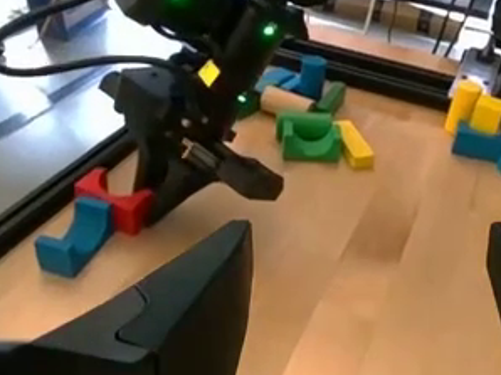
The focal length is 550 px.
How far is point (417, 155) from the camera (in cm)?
60.1
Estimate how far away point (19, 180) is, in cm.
185.6
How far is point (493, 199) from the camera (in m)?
0.547
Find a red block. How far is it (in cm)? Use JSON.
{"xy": [131, 205], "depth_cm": 44.5}
